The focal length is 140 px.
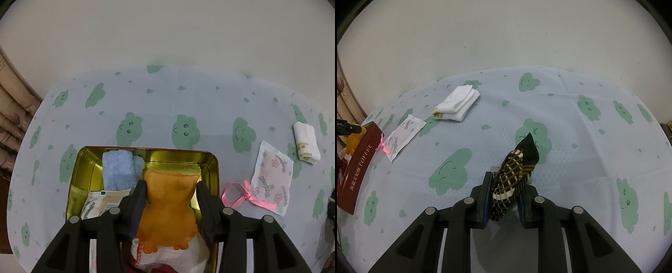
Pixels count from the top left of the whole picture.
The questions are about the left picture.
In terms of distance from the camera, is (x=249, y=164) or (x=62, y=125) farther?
(x=62, y=125)

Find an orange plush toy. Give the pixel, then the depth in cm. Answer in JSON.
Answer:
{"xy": [169, 208], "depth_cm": 10.0}

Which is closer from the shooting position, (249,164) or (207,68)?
(249,164)

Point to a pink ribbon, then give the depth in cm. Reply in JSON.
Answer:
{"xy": [238, 194], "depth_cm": 16.7}

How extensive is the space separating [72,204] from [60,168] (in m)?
0.112

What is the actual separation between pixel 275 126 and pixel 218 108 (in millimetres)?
119

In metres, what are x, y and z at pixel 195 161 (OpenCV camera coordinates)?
(0.036, 0.032, 0.175)

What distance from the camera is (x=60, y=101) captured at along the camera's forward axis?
287 millimetres

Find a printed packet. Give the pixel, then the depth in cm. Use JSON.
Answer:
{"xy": [100, 203], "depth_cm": 14.2}

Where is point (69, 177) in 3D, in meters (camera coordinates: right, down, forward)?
(-0.171, 0.067, 0.195)

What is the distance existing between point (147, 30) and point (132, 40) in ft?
0.146

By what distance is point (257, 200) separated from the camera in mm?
154

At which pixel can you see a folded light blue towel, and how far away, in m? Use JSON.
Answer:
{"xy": [118, 171], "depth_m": 0.152}

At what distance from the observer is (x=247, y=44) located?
0.660 ft

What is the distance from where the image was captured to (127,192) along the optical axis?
0.463 ft

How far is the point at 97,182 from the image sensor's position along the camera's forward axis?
18.2 cm

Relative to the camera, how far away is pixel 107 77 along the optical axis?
298 mm

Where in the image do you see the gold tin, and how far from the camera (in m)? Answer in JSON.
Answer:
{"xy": [210, 171], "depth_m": 0.155}

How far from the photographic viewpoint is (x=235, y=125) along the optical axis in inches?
8.50

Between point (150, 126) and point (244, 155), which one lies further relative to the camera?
point (150, 126)

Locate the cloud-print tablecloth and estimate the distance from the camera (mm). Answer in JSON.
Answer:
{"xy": [150, 102], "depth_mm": 249}

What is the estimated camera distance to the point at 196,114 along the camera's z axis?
0.756ft

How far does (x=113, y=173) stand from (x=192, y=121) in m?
0.143
